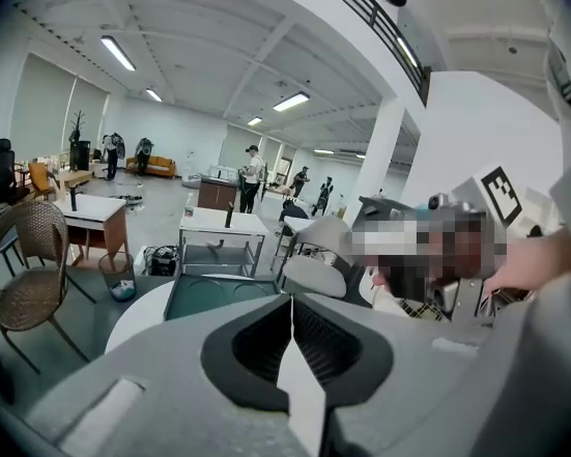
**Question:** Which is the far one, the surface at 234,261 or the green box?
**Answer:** surface at 234,261

